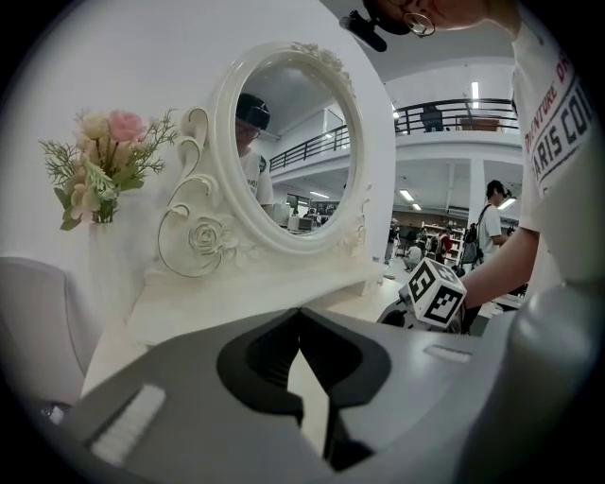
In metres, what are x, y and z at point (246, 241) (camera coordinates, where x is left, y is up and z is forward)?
(0.116, -0.002, 0.287)

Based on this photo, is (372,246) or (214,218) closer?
(214,218)

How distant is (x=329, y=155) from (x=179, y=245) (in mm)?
4208

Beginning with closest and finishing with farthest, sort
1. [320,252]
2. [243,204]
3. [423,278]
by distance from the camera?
[423,278] → [243,204] → [320,252]

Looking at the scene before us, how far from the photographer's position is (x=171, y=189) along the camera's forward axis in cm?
18.0

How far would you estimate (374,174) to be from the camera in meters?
0.588

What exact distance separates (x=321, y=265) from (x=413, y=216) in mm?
6380

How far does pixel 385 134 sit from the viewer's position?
2.169 ft

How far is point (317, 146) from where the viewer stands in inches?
145.88

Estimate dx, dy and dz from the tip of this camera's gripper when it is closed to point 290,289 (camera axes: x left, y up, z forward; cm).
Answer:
(3.1, -4.9, 17.7)

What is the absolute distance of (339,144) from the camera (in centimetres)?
334.9

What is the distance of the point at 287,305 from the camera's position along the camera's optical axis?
9.14 inches

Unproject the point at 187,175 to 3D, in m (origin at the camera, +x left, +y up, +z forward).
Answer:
(0.192, 0.110, 0.191)

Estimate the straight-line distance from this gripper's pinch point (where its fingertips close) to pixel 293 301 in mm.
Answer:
148

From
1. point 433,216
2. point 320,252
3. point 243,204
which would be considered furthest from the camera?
point 433,216

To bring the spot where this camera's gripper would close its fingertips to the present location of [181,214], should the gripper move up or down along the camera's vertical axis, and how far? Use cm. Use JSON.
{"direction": "up", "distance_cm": 9.9}

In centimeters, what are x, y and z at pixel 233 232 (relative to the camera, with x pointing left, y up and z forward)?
(13.5, 1.7, 26.5)

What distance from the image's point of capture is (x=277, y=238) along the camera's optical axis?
1.046 ft

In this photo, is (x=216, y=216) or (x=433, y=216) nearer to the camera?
(x=216, y=216)

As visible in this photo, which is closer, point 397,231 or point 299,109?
point 299,109

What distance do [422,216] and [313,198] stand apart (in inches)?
174.61

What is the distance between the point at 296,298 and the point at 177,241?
0.236 metres

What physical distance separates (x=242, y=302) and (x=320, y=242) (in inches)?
10.59

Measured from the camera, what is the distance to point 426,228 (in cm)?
451.2

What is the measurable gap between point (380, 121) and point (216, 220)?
95.0 centimetres

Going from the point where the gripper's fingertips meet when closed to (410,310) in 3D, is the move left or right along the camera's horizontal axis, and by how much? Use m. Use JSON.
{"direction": "right", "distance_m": 0.180}

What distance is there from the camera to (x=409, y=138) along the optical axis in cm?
201.5
